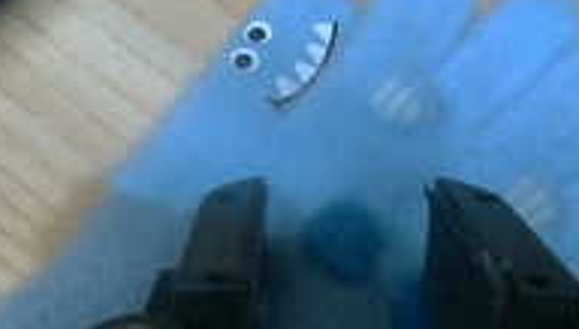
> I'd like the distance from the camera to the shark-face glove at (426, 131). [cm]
12.7 cm.
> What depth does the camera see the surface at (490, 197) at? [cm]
9.2 cm.
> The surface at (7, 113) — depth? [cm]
12.7 cm.
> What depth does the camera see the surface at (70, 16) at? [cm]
13.7 cm.
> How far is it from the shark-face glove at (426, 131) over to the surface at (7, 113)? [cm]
8.1 cm.
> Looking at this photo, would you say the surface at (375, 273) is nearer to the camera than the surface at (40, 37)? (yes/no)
Yes.
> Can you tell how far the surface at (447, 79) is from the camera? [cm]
13.2 cm.
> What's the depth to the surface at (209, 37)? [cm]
13.6 cm.
